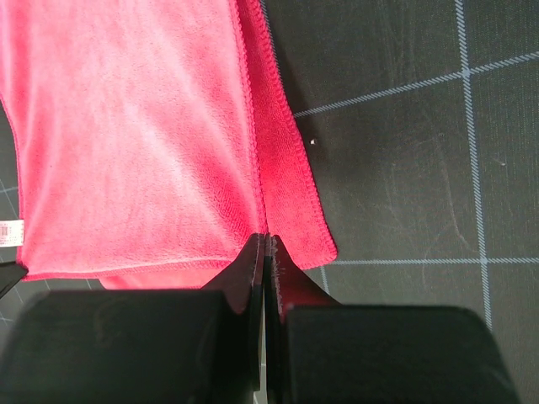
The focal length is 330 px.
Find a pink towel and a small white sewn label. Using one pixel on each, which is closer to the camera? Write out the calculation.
Pink towel: pixel (160, 146), depth ~ 24.1 cm
Small white sewn label: pixel (12, 229), depth ~ 31.6 cm
Compare the depths: 24.1 < 31.6
Closer to the camera: pink towel
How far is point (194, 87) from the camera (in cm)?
21.8
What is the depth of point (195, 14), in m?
0.210
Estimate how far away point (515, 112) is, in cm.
16.6
